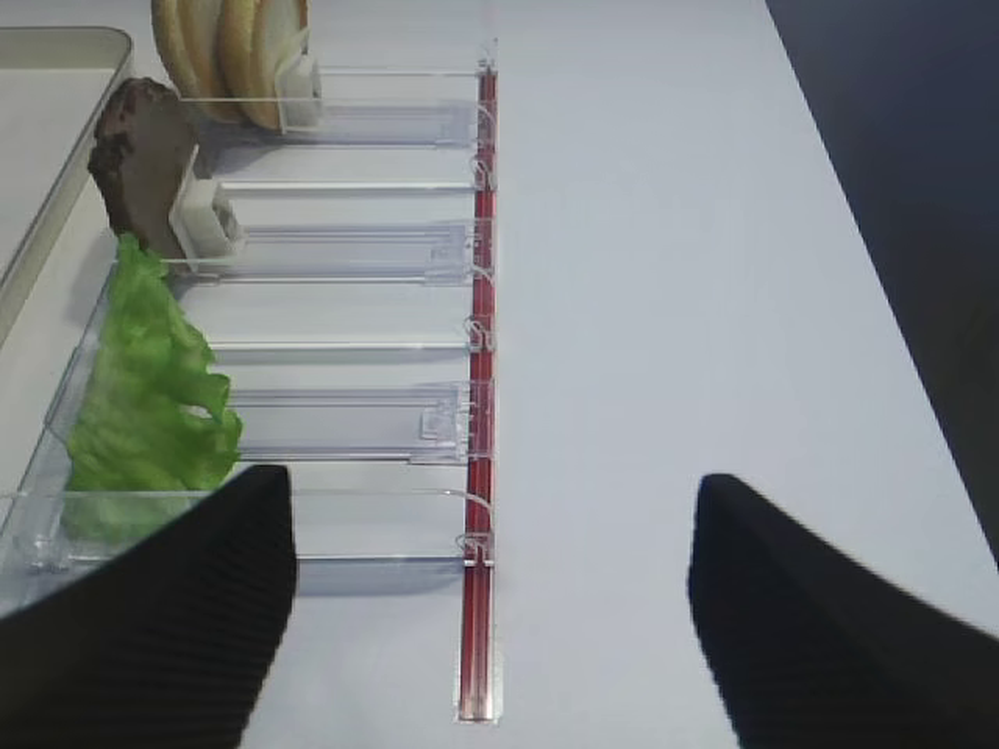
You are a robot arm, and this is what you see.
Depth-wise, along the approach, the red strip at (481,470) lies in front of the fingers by 17.7 centimeters.
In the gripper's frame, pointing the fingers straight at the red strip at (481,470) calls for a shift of 0.8 centimeters left and 9.8 centimeters down.
